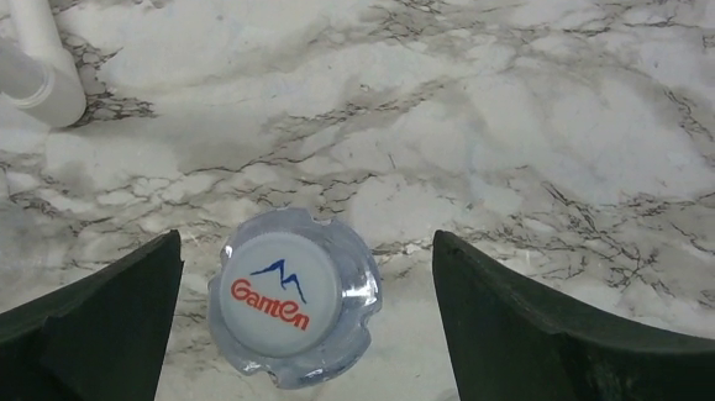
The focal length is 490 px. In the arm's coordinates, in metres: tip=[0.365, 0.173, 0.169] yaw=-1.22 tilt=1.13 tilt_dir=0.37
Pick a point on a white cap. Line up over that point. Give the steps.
White cap: pixel (279, 296)
Spot straight below the gripper: (304, 245)
Offset right in the picture ≈ -0.004 m
Offset up in the picture ≈ -0.017 m
Picture right, in the arm's axes = (cos(yaw), sin(yaw)) = (cos(-1.22), sin(-1.22)) = (0.344, -0.939)
Picture up, in the arm's axes = (-sin(yaw), cos(yaw)) = (0.939, 0.344)
Move = offset right × picture right + offset up × picture up = -0.004 × (0.344, -0.939) + (-0.017) × (0.939, 0.344) = (-0.017, -0.002) m
New position = tip + move = (0.365, 0.173) + (-0.017, -0.002) = (0.348, 0.171) m
Length of the move = √((-0.017)² + (-0.002)²) = 0.017 m
Lined up to begin with (within 0.02 m)? 0.017 < 0.02, so yes
